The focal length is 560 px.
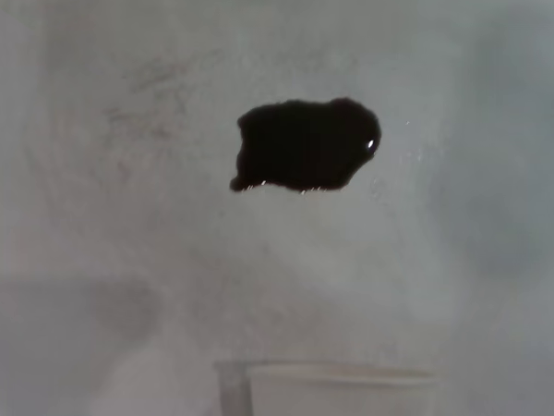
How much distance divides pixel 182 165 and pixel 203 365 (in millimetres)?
101

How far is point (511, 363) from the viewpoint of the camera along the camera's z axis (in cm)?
28.8

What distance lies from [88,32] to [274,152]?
0.120 m

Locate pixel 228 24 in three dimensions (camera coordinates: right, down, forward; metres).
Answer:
(-0.028, -0.104, 0.322)

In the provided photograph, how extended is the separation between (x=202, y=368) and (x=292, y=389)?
43mm

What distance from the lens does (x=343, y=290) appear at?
0.284 metres

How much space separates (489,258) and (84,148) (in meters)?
0.219

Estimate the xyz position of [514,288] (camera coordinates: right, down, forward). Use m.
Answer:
(0.125, 0.043, 0.301)

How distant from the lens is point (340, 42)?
33.1 centimetres

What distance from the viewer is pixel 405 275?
0.293 meters

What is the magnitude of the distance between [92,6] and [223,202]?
133 millimetres

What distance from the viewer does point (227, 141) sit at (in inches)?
11.78

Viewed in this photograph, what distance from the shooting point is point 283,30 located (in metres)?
0.326

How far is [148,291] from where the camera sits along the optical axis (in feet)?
0.878

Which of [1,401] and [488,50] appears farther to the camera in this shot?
[488,50]

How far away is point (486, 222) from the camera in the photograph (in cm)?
31.0

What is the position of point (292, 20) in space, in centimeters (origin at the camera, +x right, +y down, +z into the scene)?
(0.9, -10.9, 33.0)

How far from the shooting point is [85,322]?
10.19 inches

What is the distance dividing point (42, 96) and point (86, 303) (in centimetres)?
11.0
